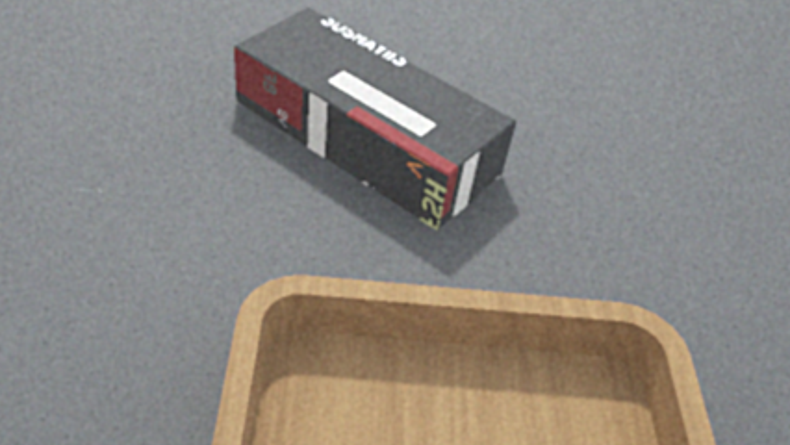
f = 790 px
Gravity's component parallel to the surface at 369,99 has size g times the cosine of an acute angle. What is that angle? 90 deg
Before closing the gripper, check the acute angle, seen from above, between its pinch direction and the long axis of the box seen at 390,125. 41 deg
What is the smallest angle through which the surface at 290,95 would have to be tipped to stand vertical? 0 deg
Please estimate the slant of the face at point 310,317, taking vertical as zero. 0 deg
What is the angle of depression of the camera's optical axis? 45 deg
